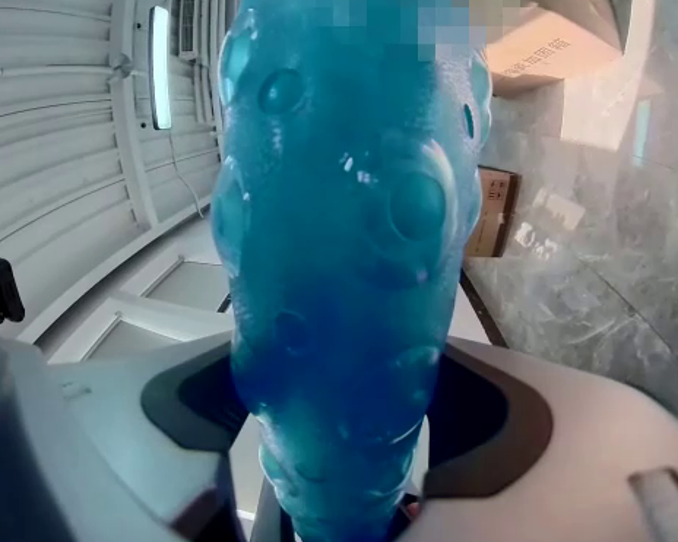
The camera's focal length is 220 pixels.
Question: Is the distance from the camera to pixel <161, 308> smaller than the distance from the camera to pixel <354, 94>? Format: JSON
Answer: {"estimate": false}

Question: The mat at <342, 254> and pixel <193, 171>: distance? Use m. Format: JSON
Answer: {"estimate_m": 2.97}

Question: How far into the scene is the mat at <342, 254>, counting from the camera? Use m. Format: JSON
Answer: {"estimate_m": 0.05}

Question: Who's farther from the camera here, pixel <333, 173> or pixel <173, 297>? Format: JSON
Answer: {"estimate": "pixel <173, 297>"}

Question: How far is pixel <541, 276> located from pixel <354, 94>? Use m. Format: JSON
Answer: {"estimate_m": 1.15}

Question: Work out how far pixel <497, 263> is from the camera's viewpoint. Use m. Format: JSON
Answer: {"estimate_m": 1.10}

